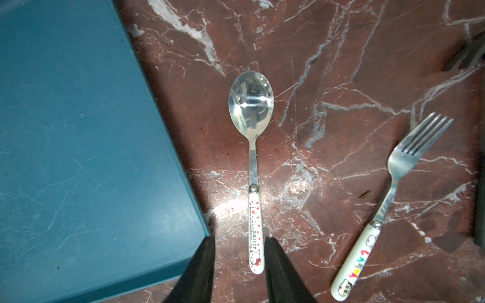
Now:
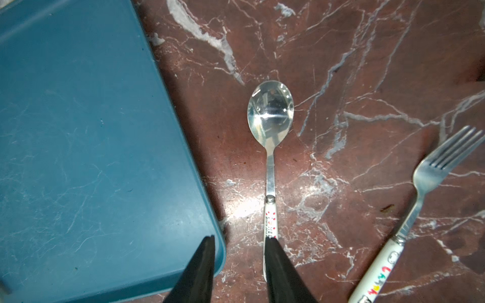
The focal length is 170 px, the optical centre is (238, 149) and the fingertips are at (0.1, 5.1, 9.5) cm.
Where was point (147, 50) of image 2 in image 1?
[126, 41]
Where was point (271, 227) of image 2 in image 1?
[255, 217]
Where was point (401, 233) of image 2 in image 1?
[377, 217]
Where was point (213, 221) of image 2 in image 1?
[198, 214]
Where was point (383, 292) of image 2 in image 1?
[363, 275]
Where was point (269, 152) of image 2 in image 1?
[251, 143]
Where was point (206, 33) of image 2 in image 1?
[186, 24]
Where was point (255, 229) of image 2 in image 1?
[240, 220]
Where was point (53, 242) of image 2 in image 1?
[32, 242]
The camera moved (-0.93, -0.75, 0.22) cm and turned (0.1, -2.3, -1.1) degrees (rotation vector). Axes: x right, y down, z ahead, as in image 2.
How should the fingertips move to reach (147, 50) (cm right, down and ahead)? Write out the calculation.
Match in image 1: (126, 41)
Lens distortion: small
With the camera's turn undone = (126, 41) rotated by (-0.1, 2.3, 1.1) degrees = (138, 42)
Parallax in x = 138 - 147 = -9 px, too small to triangulate
Estimated depth ≈ 13.3 cm
Right of the camera ≈ -7.1 cm
Down from the camera ≈ -7.2 cm
From the fingertips = (right, down, depth) - fingertips = (-7.1, -7.2, 13.3) - (0.1, 5.1, 9.5) = (-7.2, -12.3, 3.8) cm
Is that point where the fingertips would close? no
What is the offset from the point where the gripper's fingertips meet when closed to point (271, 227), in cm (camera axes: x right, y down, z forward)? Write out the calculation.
Match in image 1: (255, 217)
Lens distortion: small
With the camera's turn undone = (255, 217) rotated by (-0.1, 2.3, 1.1) degrees = (261, 218)
Parallax in x = 261 - 271 = -10 px
Pixels from centre = 261 - 238 = 23 px
Depth = (focal length × move right - pixels from centre × move ahead) / parallax = (170 × (-0.93) - 23 × 0.22) / (-10) = (-158.1 - 5.06) / (-10) = -163.16 / (-10) = 16.3 cm
Right of the camera ≈ 3.1 cm
Down from the camera ≈ 7.0 cm
From the fingertips = (right, down, depth) - fingertips = (3.1, 7.0, 16.3) - (0.1, 5.1, 9.5) = (3.0, 1.9, 6.8) cm
Is that point where the fingertips would close? no
